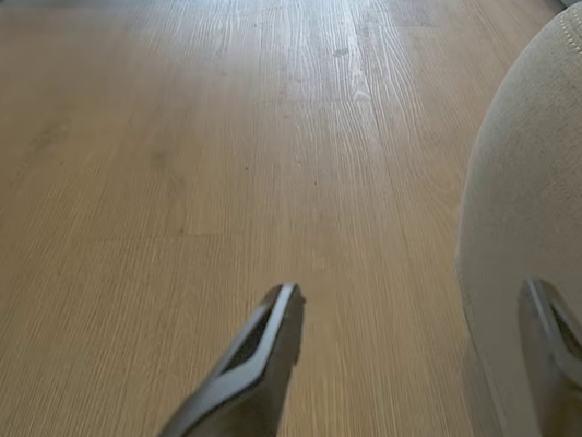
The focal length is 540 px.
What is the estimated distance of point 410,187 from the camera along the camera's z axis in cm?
69.1

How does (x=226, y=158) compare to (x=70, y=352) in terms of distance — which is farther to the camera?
(x=226, y=158)

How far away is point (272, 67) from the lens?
3.137 feet

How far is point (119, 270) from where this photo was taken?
24.46 inches

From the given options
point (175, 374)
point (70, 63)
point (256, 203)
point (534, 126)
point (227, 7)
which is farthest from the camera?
point (227, 7)

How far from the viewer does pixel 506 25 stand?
1.055m

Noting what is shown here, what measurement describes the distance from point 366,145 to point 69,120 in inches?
16.90

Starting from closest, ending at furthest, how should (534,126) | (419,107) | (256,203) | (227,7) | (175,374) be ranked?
1. (534,126)
2. (175,374)
3. (256,203)
4. (419,107)
5. (227,7)

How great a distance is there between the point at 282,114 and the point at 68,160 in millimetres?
292

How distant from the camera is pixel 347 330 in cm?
53.3

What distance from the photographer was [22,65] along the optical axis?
3.275ft

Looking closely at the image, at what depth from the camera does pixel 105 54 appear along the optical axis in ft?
3.328

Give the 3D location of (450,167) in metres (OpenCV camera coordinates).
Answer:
(0.214, -0.069, 0.714)

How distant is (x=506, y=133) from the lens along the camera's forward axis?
0.299m

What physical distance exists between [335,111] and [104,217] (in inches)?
13.99

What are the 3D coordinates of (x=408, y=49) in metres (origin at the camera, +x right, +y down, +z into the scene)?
(0.215, -0.314, 0.985)

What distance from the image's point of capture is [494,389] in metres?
0.329

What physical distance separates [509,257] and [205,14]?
98.8cm

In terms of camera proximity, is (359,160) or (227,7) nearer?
(359,160)

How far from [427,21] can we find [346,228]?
64.5 cm

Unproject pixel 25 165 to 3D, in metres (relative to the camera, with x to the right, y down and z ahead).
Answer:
(-0.337, -0.069, 0.779)

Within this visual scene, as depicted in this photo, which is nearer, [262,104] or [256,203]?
[256,203]

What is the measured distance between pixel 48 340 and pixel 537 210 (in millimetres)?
473
